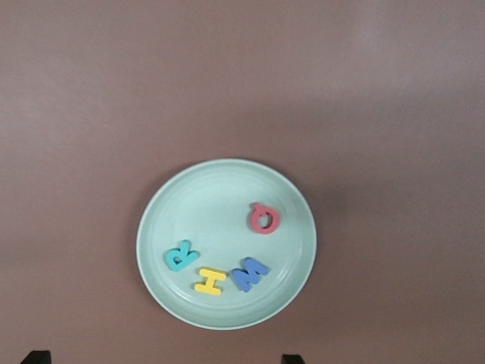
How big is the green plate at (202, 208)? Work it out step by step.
Real size ≈ 19.9 cm
Edge pixels: (136, 244), (315, 244)
Size in the image = 315 - 136 = 179 px
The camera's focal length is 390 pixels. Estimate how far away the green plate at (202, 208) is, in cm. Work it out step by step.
Depth = focal length × real size / size in the image = 390 × 19.9 / 179 = 43.4 cm
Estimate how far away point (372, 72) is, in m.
0.409
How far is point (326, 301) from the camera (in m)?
0.484
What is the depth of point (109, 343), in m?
0.489
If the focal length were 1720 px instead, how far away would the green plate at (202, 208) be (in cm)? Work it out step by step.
Depth = focal length × real size / size in the image = 1720 × 19.9 / 179 = 191.2 cm
